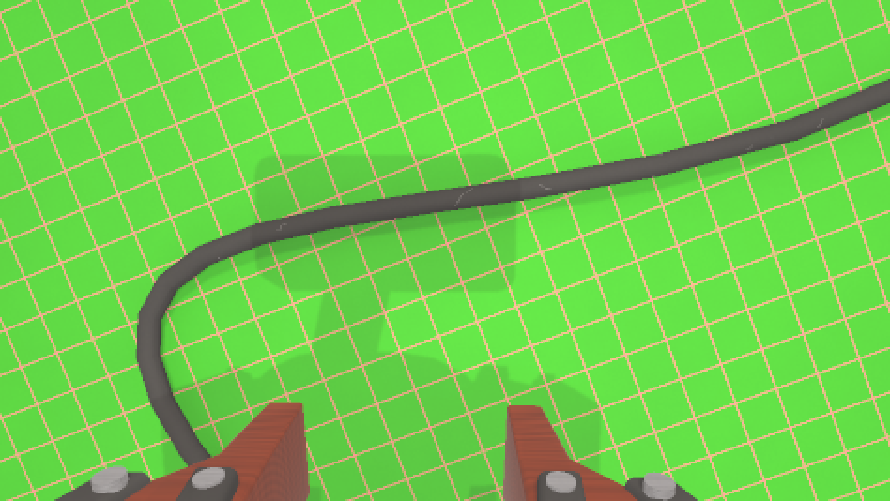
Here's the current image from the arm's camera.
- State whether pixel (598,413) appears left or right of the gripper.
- right
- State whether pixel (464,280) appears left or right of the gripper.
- right
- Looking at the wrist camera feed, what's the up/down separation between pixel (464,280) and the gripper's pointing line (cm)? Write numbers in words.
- three centimetres up
